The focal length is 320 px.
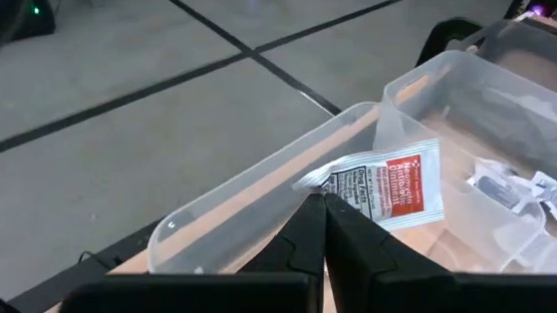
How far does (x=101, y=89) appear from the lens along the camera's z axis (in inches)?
66.60

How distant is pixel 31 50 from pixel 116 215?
1353 millimetres

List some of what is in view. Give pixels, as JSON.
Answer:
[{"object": "red-orange label", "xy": [405, 185]}]

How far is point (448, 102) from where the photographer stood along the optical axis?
343mm

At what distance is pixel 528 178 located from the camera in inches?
11.29

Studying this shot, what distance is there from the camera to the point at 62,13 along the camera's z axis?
2222 millimetres

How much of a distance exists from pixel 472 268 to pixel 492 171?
3.90 inches

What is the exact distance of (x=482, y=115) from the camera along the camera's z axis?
0.326 m

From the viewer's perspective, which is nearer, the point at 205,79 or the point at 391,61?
the point at 205,79

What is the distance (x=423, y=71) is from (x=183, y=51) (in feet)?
6.300

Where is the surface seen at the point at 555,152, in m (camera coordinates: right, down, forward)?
(0.263, -0.004, 0.290)

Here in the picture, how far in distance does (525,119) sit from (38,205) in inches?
57.75

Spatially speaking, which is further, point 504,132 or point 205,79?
point 205,79

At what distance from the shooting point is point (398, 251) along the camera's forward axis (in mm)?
65

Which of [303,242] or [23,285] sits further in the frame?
[23,285]

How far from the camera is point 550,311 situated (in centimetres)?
3.5

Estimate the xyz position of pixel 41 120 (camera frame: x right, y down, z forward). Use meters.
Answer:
(-1.085, -0.167, 1.522)

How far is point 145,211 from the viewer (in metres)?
1.220
